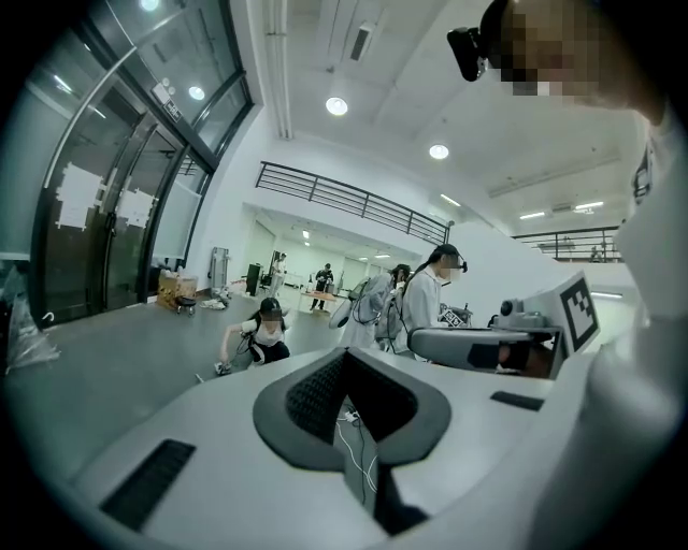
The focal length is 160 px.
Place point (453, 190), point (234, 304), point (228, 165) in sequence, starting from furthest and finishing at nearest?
1. point (453, 190)
2. point (234, 304)
3. point (228, 165)

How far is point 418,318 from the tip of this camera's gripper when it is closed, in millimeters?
1081

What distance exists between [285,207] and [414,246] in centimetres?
420.3

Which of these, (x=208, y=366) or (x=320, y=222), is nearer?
(x=208, y=366)

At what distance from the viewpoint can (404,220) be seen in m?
5.152

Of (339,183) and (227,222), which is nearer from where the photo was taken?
(227,222)

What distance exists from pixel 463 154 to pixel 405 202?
2.682 m

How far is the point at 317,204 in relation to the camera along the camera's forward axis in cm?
440.2

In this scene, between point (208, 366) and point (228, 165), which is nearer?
point (208, 366)

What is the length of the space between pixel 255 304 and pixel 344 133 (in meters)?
5.755

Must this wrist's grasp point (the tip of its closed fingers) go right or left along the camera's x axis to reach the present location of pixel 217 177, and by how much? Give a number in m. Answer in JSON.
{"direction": "left", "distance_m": 2.618}

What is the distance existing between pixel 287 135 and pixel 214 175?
3048 millimetres

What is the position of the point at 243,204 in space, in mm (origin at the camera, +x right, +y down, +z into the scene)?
(-2816, -1842, 3872)

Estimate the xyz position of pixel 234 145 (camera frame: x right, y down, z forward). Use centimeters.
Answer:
(-238.5, -271.7, 256.8)

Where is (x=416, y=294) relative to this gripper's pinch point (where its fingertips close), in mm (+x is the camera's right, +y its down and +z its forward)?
(484, 112, 958)

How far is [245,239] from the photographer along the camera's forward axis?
4690mm

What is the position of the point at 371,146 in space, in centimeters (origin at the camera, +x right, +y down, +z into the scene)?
(85.0, -411.3, 454.8)

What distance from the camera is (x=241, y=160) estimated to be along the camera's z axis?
2.941 metres

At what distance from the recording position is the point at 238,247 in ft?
14.124

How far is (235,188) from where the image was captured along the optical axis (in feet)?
10.533

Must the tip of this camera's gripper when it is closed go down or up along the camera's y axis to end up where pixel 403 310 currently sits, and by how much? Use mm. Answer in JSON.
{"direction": "down", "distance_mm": 240}

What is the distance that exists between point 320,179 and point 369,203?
1670 millimetres

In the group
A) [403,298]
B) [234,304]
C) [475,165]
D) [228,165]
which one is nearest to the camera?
[403,298]

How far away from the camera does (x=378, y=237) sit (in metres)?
4.854

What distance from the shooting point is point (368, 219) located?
477.0cm

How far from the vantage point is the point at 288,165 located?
430.0 cm

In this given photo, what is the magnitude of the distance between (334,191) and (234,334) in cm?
443.9
